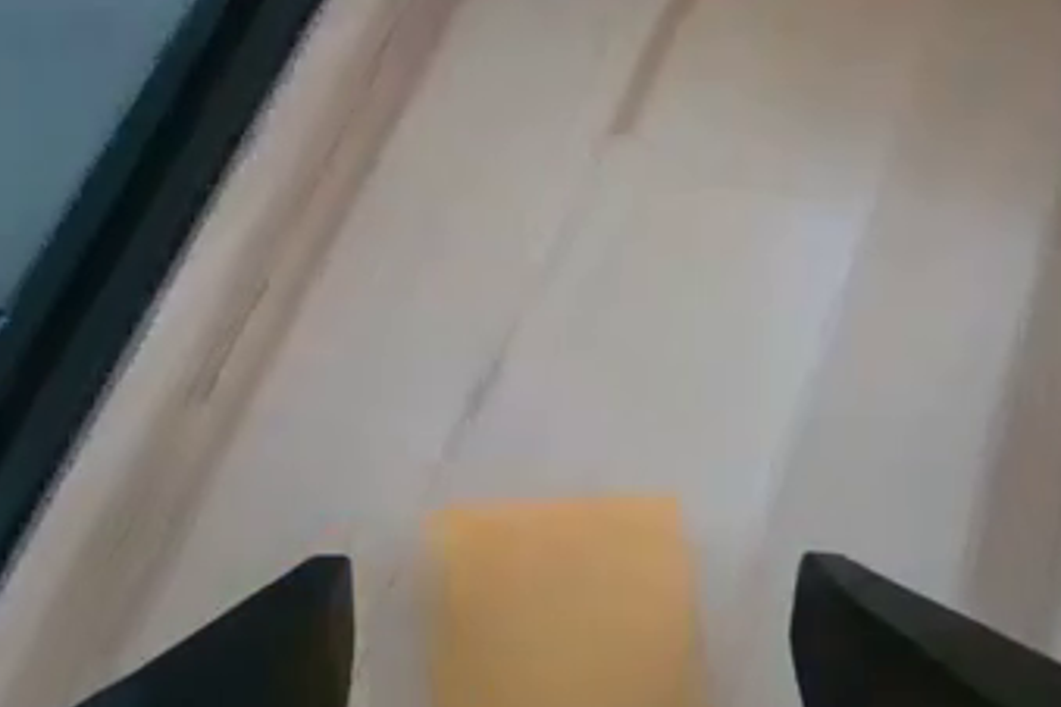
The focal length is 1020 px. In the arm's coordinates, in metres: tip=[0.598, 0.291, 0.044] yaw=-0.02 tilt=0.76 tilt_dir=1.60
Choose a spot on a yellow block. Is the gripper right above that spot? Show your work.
Yellow block: pixel (571, 683)
Where the gripper would land: (563, 662)
Offset right in the picture ~ 0.001 m
Offset up in the picture ~ -0.003 m
Picture right, in the arm's axes = (cos(yaw), sin(yaw)) = (cos(-0.02), sin(-0.02)) = (1.000, -0.020)
Picture up, in the arm's axes = (-sin(yaw), cos(yaw)) = (0.020, 1.000)
Move = offset right * picture right + offset up * picture up = 0.001 * (1.000, -0.020) + (-0.003) * (0.020, 1.000) = (0.001, -0.003) m
Target = tip + move = (0.598, 0.291) + (0.001, -0.003) = (0.599, 0.288) m
Length of the move = sqrt(0.001**2 + (-0.003)**2) = 0.003 m
Lined up (within 0.02 m)? 0.003 < 0.02, so yes
